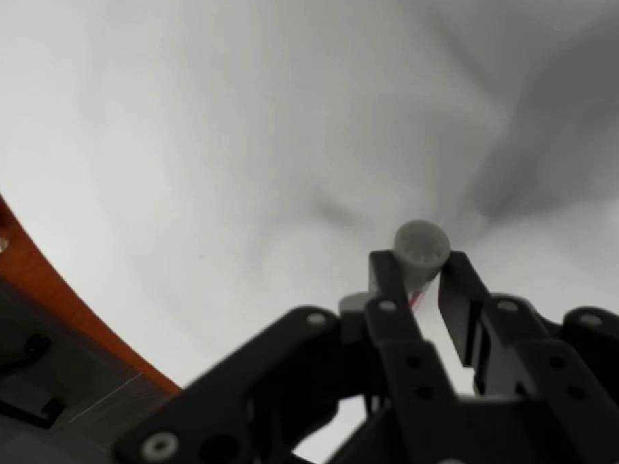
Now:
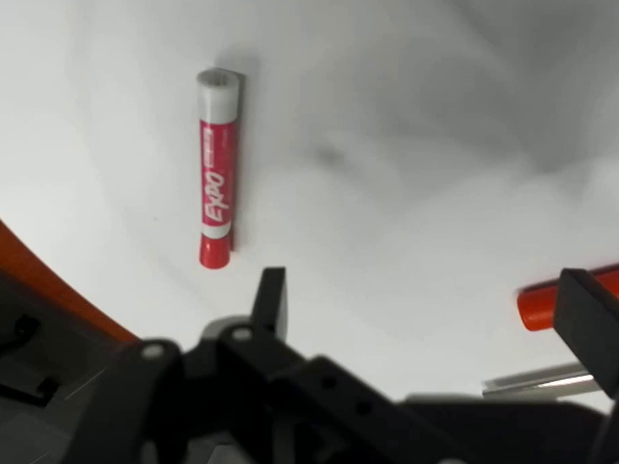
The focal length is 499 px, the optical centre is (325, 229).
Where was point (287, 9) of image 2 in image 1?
[370, 41]
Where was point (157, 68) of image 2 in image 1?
[221, 97]
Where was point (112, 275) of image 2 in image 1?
[146, 309]
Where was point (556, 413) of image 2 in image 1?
on the gripper
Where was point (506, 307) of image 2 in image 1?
hidden
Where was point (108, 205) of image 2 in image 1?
[151, 237]
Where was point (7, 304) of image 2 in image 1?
[19, 321]
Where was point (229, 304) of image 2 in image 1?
hidden
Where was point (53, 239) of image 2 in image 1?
[88, 269]
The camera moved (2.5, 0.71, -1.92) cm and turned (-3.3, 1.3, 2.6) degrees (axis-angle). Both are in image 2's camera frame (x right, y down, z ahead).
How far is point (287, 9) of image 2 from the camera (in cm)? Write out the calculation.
In image 1: (370, 41)
Lens distortion: small
Corrected for the turn = (370, 41) rotated by (3.3, -1.3, -2.6) degrees = (350, 6)
Shift in x = 350 - 287 = 63 px
Pixels from centre = 350 - 325 = 25 px
Depth = (focal length * move right - pixels from centre * move ahead) / shift = (499 * 2.5 - 25 * (-1.92)) / 63 = (1247.5 - (-48)) / 63 = 1295.5 / 63 = 20.6 cm
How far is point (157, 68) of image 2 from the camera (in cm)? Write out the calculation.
In image 1: (221, 97)
Lens distortion: small
Corrected for the turn = (221, 97) rotated by (3.3, -1.3, -2.6) degrees = (201, 70)
Shift in x = 201 - 157 = 44 px
Pixels from centre = 201 - 325 = -124 px
Depth = (focal length * move right - pixels from centre * move ahead) / shift = (499 * 2.5 - (-124) * (-1.92)) / 44 = (1247.5 - 238.08) / 44 = 1009.42 / 44 = 22.9 cm
